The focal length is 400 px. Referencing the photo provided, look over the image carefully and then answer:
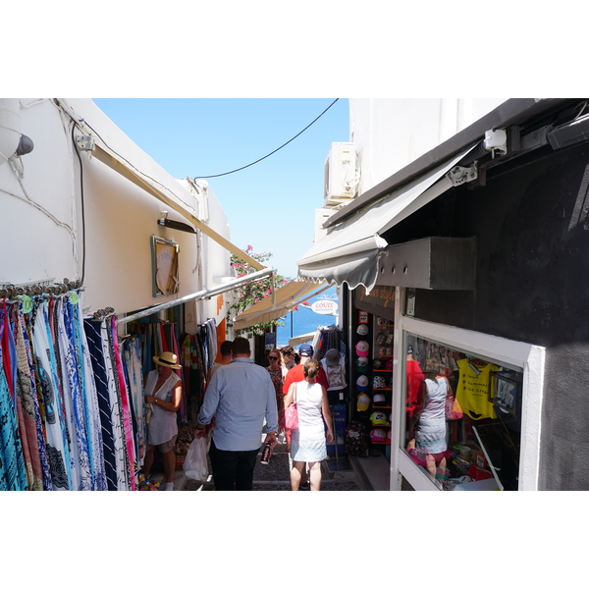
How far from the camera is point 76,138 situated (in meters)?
3.24

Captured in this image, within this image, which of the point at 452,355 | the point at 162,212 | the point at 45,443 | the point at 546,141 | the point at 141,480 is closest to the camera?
the point at 546,141

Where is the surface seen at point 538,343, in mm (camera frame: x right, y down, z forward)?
(1340, 267, 2170)

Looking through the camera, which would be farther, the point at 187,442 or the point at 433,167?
the point at 187,442

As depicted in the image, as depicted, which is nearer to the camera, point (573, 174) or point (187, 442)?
point (573, 174)

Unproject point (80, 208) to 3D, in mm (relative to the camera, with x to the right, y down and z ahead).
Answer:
(-1814, -730, 3357)

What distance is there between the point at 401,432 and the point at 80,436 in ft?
10.1

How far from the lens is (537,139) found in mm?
1931

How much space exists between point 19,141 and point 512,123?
256 cm

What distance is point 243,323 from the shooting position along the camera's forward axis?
7.43 m

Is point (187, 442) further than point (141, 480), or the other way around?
point (187, 442)

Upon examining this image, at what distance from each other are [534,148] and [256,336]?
501 inches

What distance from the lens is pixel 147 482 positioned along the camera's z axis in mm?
4621

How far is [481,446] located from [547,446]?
3.38 ft

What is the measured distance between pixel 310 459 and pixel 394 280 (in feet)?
9.10

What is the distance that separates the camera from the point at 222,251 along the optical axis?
42.2 feet

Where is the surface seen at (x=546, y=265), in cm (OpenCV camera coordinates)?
(134, -15, 211)

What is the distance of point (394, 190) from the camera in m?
2.94

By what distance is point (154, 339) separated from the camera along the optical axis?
5.91 meters

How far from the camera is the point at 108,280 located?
13.0 ft

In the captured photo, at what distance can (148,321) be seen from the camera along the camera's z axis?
597 centimetres

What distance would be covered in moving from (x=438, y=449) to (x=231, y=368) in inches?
88.7

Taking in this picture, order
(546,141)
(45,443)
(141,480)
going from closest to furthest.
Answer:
1. (546,141)
2. (45,443)
3. (141,480)
